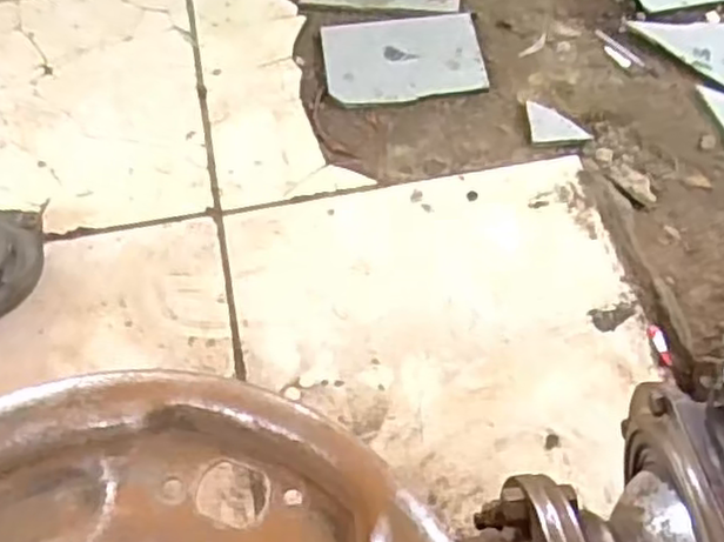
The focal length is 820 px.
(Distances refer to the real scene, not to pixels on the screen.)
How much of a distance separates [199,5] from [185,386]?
2.602ft

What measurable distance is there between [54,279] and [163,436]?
0.529 m

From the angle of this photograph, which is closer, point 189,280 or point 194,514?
point 194,514

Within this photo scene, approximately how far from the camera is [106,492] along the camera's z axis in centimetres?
34.6

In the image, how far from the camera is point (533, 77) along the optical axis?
970 mm

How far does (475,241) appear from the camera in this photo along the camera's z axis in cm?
84.4

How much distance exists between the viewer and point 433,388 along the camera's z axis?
765 mm

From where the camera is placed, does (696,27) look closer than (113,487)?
No

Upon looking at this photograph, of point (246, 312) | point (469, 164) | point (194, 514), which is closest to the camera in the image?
point (194, 514)

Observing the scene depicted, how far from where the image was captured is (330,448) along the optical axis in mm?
341

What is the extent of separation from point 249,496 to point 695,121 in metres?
0.767

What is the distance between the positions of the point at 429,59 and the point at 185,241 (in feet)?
1.201

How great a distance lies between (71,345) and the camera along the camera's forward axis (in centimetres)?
79.2

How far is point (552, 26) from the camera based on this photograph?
1.022m

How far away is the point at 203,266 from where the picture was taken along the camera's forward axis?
84.1 cm

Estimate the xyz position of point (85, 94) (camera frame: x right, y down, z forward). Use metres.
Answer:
(-0.324, -0.207, 0.963)

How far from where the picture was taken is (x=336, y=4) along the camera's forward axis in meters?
1.041

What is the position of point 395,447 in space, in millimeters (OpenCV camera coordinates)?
(30, 157, 732)

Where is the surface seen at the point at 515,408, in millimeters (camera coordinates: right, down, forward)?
(141, 126, 754)

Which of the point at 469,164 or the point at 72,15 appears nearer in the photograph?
the point at 469,164

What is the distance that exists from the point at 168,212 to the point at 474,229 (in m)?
0.324

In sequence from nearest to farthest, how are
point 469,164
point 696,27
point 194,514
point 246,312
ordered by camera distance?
point 194,514 → point 246,312 → point 469,164 → point 696,27

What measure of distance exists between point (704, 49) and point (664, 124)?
0.413ft
